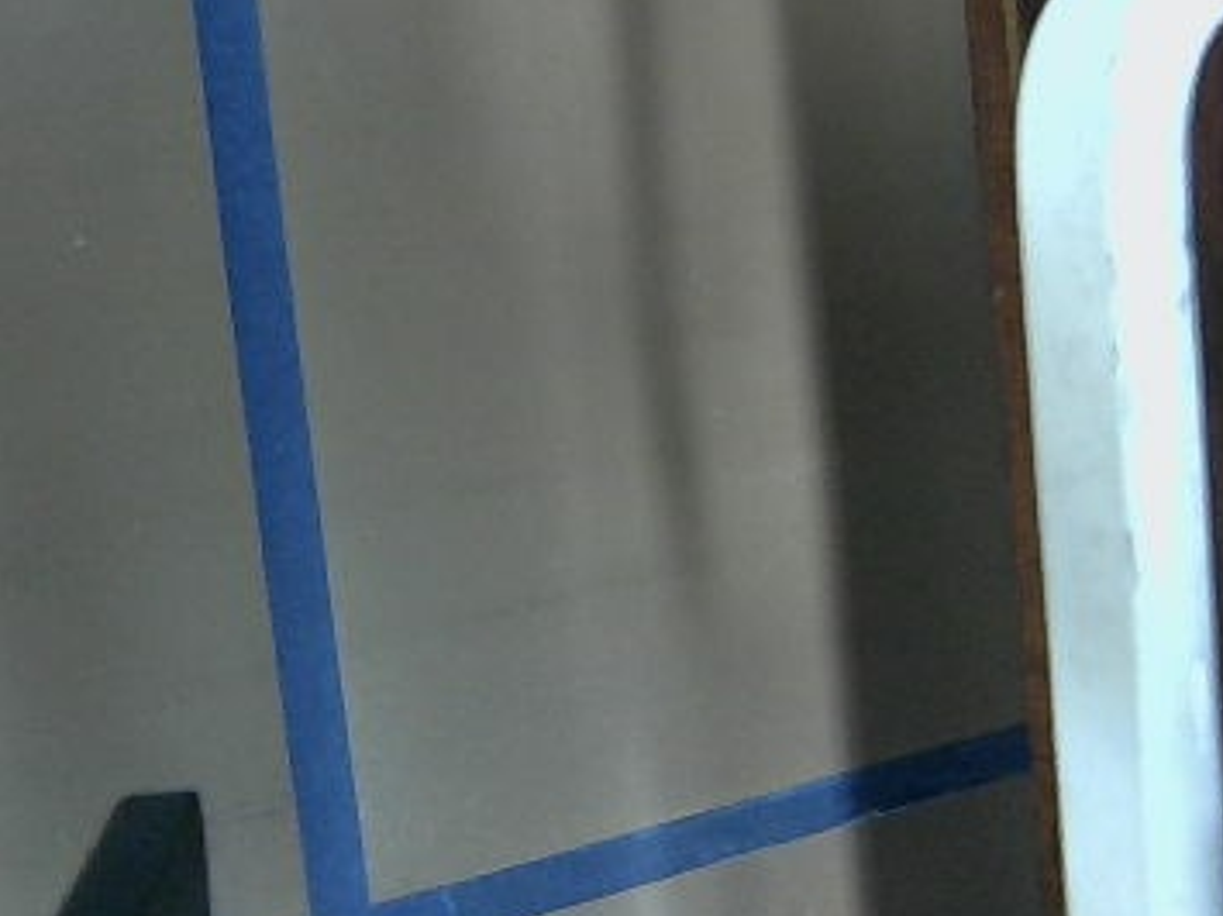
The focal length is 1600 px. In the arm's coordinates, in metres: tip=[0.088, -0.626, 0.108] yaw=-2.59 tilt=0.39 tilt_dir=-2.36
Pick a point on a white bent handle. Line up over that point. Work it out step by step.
White bent handle: pixel (1135, 18)
Going straight down, the gripper lands at: (385, 586)
Offset right in the picture ≈ 0.027 m
Offset up in the picture ≈ 0.076 m
Picture right, in the arm's axes = (cos(yaw), sin(yaw)) = (cos(-2.59), sin(-2.59)) = (-0.852, -0.524)
Picture up, in the arm's axes = (-sin(yaw), cos(yaw)) = (0.524, -0.852)
Move = offset right * picture right + offset up * picture up = 0.027 * (-0.852, -0.524) + 0.076 * (0.524, -0.852) = (0.017, -0.079) m
New position = tip + move = (0.088, -0.626) + (0.017, -0.079) = (0.105, -0.705) m
Distance to move = sqrt(0.017^2 + (-0.079)^2) = 0.081 m
Lined up before the move (within 0.02 m)? 0.081 >= 0.02, so no
